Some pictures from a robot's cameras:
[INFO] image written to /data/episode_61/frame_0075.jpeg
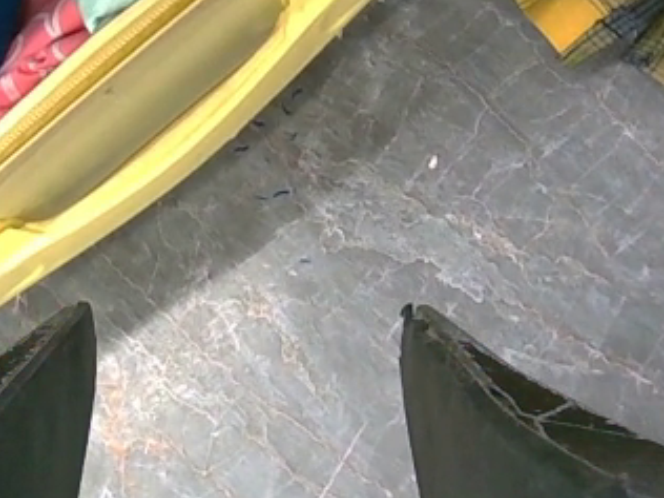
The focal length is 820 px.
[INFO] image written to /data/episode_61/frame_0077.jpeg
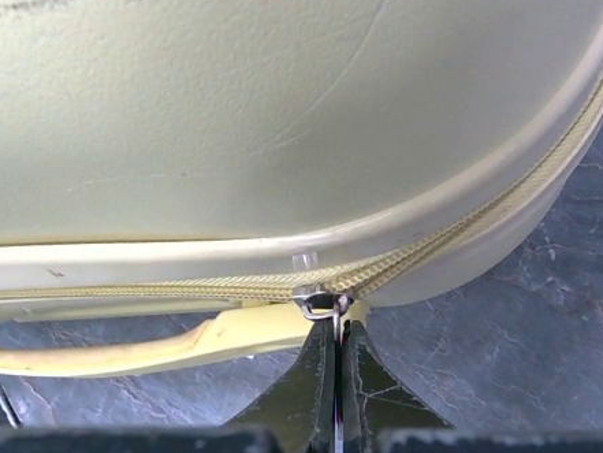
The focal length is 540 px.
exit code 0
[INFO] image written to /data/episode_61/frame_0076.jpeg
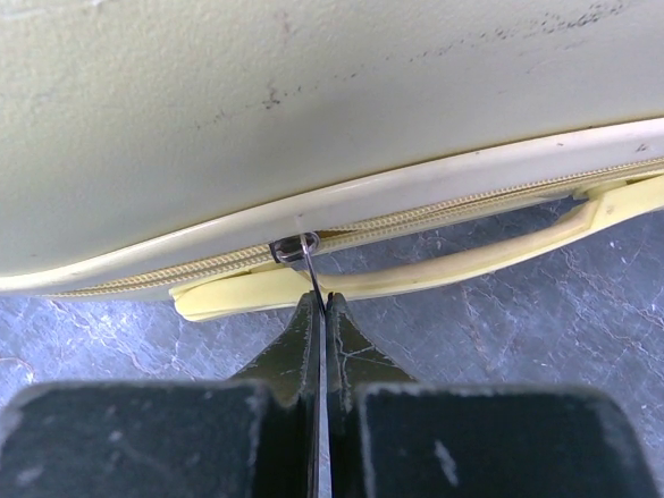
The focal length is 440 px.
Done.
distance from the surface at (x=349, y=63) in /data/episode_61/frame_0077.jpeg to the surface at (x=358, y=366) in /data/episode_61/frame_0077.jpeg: 5.8cm
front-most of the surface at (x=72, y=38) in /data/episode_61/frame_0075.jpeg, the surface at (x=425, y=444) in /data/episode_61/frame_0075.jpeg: the surface at (x=425, y=444) in /data/episode_61/frame_0075.jpeg
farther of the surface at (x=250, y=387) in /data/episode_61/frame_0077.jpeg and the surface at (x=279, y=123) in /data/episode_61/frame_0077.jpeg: the surface at (x=250, y=387) in /data/episode_61/frame_0077.jpeg
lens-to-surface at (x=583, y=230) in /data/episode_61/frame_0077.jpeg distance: 22.5cm
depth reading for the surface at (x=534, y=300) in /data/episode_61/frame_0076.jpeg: 24.9cm
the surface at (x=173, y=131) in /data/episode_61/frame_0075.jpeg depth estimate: 28.0cm
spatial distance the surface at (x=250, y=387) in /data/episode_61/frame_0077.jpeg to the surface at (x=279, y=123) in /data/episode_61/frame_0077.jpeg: 19.7cm
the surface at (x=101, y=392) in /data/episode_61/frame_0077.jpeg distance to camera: 28.4cm
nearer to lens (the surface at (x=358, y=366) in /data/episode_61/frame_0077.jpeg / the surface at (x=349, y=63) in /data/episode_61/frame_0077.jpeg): the surface at (x=349, y=63) in /data/episode_61/frame_0077.jpeg
